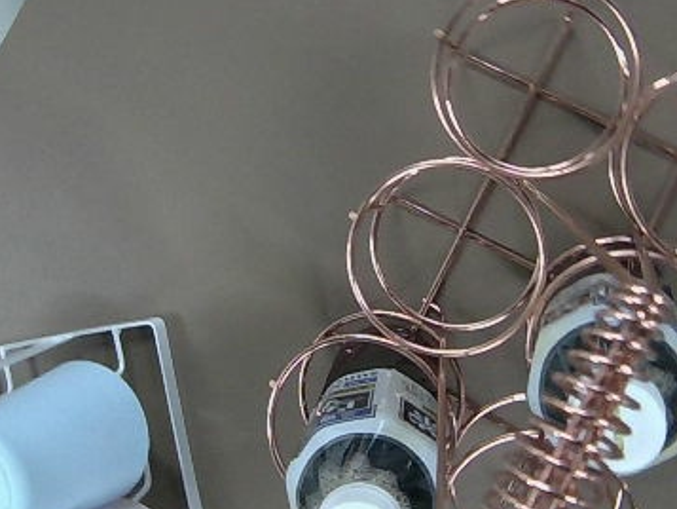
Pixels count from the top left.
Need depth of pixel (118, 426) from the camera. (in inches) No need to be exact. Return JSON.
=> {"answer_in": 18}
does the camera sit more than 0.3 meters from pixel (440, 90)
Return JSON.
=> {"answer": true}
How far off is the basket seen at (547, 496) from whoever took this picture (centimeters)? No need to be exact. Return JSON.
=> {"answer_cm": 31}
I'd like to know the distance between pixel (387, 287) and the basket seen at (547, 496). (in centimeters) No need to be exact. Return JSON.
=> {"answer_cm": 20}
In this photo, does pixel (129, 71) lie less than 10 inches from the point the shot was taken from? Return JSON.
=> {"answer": false}
